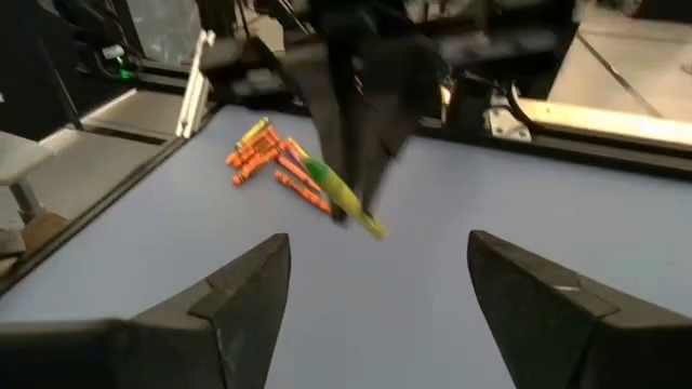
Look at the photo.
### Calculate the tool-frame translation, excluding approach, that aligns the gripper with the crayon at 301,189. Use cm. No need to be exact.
6 centimeters left, 8 centimeters down

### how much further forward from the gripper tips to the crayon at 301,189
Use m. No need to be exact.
0.26 meters

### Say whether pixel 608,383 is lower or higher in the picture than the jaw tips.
lower

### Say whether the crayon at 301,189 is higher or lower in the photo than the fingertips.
higher

